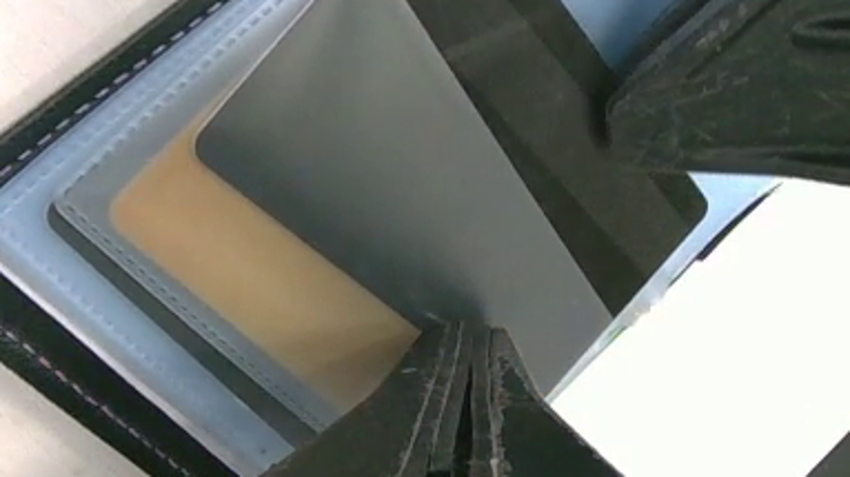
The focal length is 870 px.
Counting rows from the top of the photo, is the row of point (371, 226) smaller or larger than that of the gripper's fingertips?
smaller

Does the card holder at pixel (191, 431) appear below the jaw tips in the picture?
yes

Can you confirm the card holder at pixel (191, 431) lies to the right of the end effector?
no

